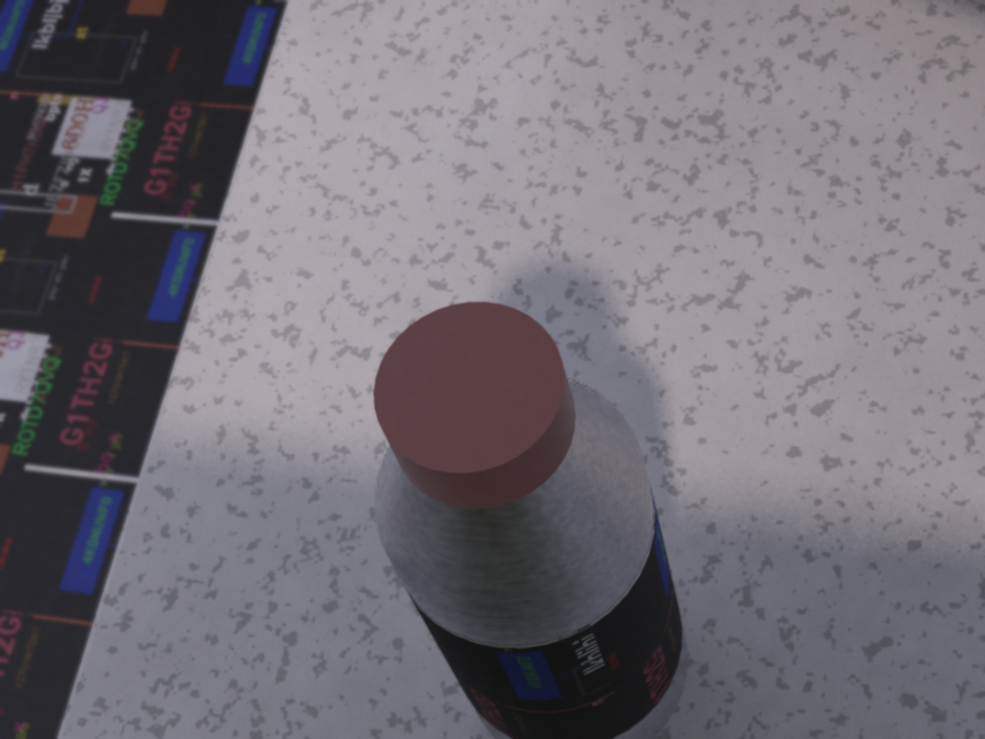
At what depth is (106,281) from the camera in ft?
4.599

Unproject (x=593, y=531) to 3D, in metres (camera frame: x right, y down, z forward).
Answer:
(0.017, 0.027, 0.302)

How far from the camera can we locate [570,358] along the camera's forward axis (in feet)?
1.405

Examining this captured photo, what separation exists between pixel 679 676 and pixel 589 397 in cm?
9.1

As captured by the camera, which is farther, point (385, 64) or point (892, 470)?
point (385, 64)

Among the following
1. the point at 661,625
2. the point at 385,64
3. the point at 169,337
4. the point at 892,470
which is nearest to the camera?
the point at 661,625

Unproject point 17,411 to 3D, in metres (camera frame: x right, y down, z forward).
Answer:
(-0.350, 0.031, 1.359)

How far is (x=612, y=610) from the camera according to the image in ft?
1.045

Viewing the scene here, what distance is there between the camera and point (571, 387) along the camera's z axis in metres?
0.307

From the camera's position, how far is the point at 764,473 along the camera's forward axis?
0.406 meters

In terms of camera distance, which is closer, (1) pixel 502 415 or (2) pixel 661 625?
(1) pixel 502 415

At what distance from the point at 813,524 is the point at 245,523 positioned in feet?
0.420

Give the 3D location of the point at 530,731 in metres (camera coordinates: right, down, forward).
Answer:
(0.007, 0.071, 0.361)

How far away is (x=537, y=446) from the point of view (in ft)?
0.917

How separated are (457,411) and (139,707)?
0.157m

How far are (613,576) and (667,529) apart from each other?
96 millimetres

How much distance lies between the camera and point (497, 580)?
30.1 centimetres

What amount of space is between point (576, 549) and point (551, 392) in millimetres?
33

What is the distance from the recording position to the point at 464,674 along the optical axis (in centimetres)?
34.6

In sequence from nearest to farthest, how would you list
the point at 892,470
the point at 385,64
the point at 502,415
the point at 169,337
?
the point at 502,415
the point at 892,470
the point at 385,64
the point at 169,337

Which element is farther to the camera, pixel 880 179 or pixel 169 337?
pixel 169 337

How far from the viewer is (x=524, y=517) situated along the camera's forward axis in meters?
0.293

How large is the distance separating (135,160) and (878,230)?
3.598ft
